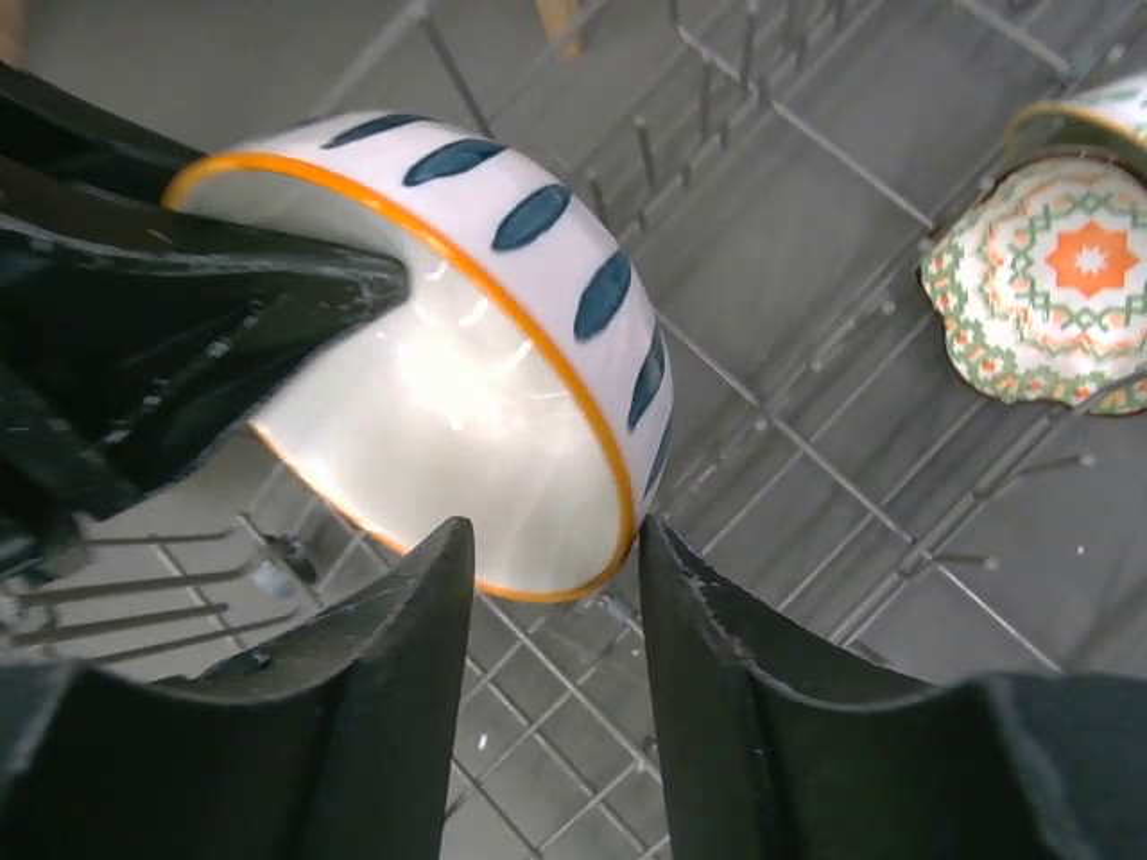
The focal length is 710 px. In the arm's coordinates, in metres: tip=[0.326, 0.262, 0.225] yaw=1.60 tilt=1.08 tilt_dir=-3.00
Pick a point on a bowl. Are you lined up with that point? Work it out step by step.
Bowl: at (504, 402)
Going straight down, the gripper lands at: (567, 534)
Error right in the image ~ -0.017 m
Error up in the image ~ 0.033 m
Image right, in the arm's axes = (cos(yaw), sin(yaw)) = (cos(1.60), sin(1.60)) = (-0.029, 1.000)
Image up, in the arm's axes = (-sin(yaw), cos(yaw)) = (-1.000, -0.029)
Move = error right * image right + error up * image up = -0.017 * (-0.029, 1.000) + 0.033 * (-1.000, -0.029) = (-0.033, -0.018) m
New position = tip + move = (0.326, 0.262) + (-0.033, -0.018) = (0.293, 0.244) m
Length of the move = sqrt((-0.033)**2 + (-0.018)**2) = 0.038 m
Lined up (within 0.02 m)? 0.038 >= 0.02, so no
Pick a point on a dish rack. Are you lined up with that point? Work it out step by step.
Dish rack: at (938, 527)
Going straight down, the gripper lands at: (567, 534)
Error right in the image ~ 0.134 m
Error up in the image ~ 0.012 m
Image right, in the arm's axes = (cos(yaw), sin(yaw)) = (cos(1.60), sin(1.60)) = (-0.029, 1.000)
Image up, in the arm's axes = (-sin(yaw), cos(yaw)) = (-1.000, -0.029)
Move = error right * image right + error up * image up = 0.134 * (-0.029, 1.000) + 0.012 * (-1.000, -0.029) = (-0.016, 0.134) m
New position = tip + move = (0.326, 0.262) + (-0.016, 0.134) = (0.310, 0.396) m
Length of the move = sqrt((-0.016)**2 + 0.134**2) = 0.135 m
Lined up (within 0.02 m)? 0.135 >= 0.02, so no
